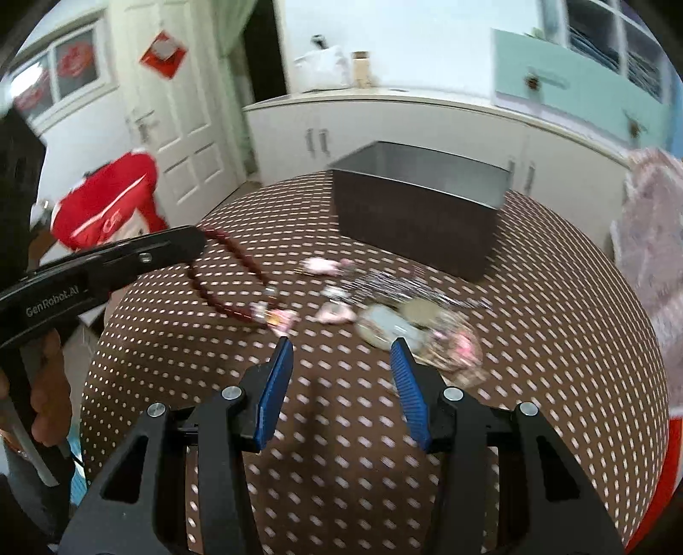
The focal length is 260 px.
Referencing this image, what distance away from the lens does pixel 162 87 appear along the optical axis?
3.493 feet

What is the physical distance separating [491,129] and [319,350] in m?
0.80

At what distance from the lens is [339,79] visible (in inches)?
40.12

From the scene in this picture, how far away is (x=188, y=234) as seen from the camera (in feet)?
0.39

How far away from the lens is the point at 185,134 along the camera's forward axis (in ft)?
4.61

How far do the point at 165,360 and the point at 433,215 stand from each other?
0.22 metres

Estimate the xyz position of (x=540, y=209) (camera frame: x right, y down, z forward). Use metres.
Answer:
(0.251, -0.087, 0.256)

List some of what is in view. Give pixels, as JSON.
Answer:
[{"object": "bracelet", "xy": [230, 273]}]

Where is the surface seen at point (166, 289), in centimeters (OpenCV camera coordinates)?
(-16.9, 1.0, 21.7)

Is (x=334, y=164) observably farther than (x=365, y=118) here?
No

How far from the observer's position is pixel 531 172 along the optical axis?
60.4 centimetres

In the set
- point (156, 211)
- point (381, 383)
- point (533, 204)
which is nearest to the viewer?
point (381, 383)

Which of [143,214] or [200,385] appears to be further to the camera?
[143,214]

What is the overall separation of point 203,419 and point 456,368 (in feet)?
0.45

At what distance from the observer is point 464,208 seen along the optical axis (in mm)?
154

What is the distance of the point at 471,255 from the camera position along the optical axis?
0.17m

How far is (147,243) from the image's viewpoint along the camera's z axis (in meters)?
0.10

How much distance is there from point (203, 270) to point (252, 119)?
106.6cm
